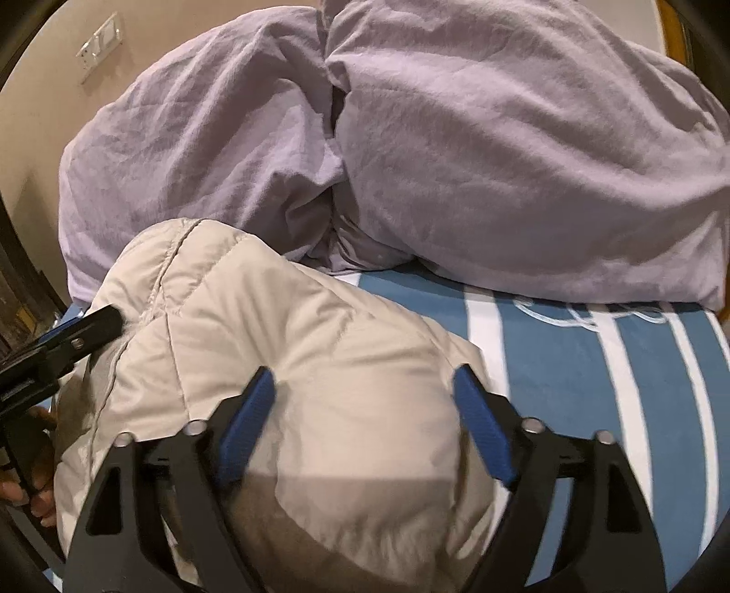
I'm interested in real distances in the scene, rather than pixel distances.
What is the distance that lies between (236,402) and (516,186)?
202mm

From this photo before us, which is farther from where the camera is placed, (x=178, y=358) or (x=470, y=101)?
(x=470, y=101)

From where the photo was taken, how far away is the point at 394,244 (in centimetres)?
25.2

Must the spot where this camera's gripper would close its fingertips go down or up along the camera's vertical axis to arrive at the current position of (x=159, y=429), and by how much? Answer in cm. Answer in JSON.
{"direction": "down", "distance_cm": 2.3}

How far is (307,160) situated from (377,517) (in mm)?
248

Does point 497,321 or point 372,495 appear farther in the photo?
point 497,321

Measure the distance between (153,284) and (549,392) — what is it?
281 millimetres

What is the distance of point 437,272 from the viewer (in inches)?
10.44

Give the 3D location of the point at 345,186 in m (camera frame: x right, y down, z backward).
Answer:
(-0.018, -0.099, -0.241)

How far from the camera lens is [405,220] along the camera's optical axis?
221mm

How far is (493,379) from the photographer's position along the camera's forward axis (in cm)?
18.7

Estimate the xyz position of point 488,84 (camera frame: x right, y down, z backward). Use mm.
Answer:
(85, -145, -138)

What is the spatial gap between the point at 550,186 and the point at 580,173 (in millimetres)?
28

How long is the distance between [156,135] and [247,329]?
256mm

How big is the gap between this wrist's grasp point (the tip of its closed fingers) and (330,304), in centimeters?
4.1

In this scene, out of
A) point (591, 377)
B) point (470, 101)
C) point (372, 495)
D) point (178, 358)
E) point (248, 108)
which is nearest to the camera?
point (372, 495)

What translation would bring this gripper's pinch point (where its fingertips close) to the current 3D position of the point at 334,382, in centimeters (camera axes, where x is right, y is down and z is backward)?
(-1.4, 0.0, 1.4)

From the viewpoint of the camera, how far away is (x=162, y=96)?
0.595 ft

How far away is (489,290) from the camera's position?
249mm

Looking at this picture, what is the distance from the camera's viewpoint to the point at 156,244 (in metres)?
0.15

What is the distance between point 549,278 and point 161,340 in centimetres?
28.2

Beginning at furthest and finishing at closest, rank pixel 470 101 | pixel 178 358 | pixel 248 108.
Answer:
pixel 248 108 → pixel 470 101 → pixel 178 358

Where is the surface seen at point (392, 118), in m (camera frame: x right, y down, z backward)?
(0.019, -0.126, -0.171)

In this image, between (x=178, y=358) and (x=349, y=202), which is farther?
(x=349, y=202)

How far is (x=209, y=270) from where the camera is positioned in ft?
0.46

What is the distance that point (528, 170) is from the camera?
15.3 centimetres

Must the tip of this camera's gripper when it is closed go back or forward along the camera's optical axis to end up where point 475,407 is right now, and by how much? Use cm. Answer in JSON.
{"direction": "back", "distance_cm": 4.0}
